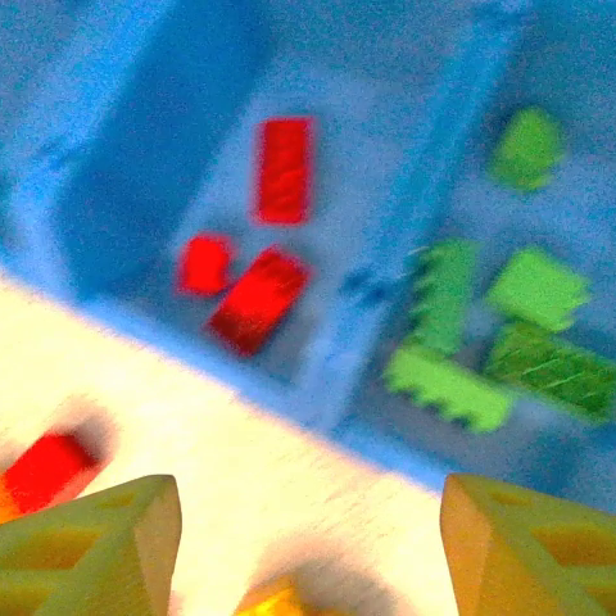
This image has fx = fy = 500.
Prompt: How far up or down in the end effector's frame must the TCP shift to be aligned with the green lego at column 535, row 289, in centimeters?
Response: down 3.4 centimeters

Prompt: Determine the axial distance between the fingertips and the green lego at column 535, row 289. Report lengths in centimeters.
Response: 17.7 centimeters

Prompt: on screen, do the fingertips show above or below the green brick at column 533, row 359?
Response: below

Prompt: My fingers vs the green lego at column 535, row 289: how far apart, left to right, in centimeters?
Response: right 12.2 centimeters

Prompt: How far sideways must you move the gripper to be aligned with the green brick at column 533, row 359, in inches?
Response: right 4.8 inches

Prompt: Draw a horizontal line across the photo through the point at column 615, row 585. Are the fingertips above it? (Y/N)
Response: Y

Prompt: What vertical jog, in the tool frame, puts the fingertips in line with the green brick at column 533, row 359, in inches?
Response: down 2.7 inches

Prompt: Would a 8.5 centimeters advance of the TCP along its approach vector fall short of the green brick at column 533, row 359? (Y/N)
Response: Y

